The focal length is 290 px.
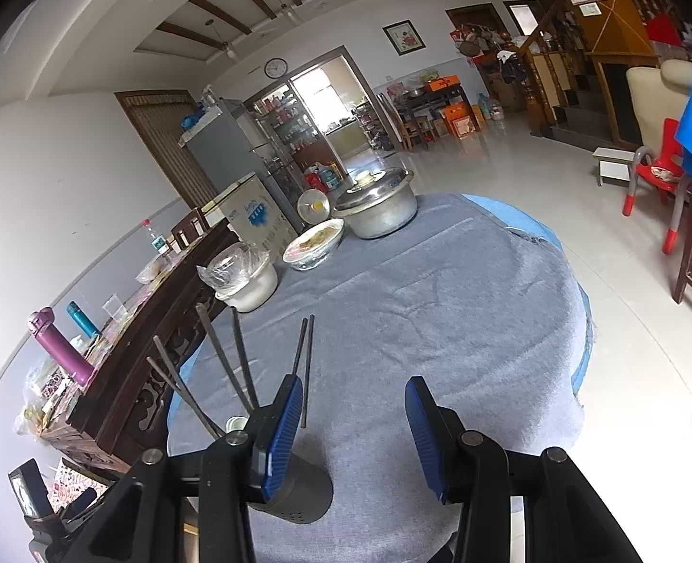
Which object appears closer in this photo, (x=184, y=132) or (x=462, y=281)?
(x=462, y=281)

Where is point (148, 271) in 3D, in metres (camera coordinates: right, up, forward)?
(-0.805, 0.058, 1.006)

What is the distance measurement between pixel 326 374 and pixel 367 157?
4.95m

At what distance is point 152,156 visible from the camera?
7.164ft

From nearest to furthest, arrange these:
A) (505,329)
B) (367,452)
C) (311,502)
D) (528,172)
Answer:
(311,502) → (367,452) → (505,329) → (528,172)

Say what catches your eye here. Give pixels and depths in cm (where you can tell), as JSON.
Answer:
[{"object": "red chair", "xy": [656, 169]}, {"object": "holder", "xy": [298, 494], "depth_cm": 21.8}]

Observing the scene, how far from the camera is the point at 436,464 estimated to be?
65 millimetres

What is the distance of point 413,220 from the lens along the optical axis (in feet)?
2.23

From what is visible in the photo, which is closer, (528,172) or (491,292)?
(491,292)

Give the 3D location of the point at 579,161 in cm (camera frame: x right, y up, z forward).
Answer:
(180.5, 99.0, 161.8)

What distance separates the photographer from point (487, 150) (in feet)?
8.68

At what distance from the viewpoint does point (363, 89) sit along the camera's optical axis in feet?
12.91

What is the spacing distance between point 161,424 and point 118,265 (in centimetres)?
153.4

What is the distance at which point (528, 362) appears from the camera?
0.875ft

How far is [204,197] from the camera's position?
277.8 cm

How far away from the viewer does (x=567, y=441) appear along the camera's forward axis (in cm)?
18.4

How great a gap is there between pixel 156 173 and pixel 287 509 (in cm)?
288.6

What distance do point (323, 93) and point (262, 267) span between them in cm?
464.7
